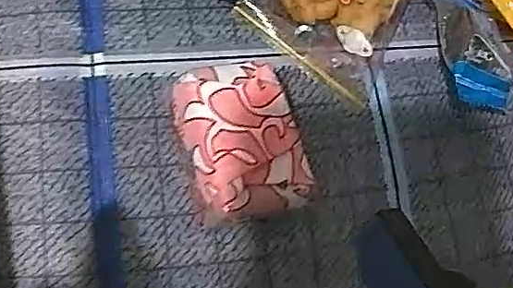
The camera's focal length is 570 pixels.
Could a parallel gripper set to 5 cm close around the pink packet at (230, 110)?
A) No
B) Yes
B

